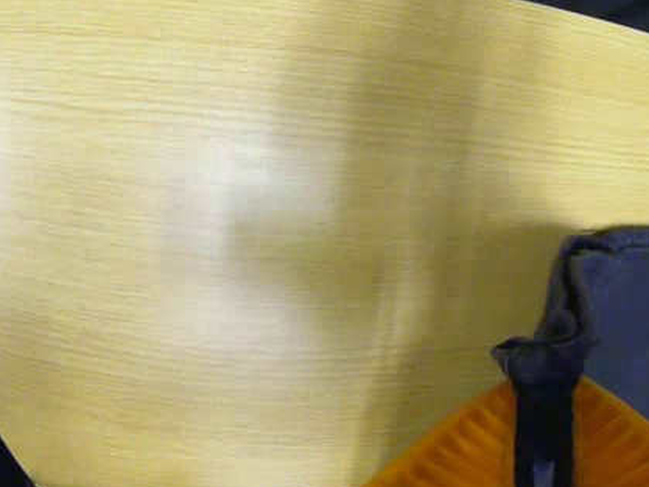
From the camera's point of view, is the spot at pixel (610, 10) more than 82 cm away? No
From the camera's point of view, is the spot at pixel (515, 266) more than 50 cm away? No
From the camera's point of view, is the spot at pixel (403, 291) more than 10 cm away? Yes
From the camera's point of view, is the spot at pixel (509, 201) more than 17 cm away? Yes
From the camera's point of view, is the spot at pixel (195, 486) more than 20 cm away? Yes
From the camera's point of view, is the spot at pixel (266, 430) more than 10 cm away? Yes
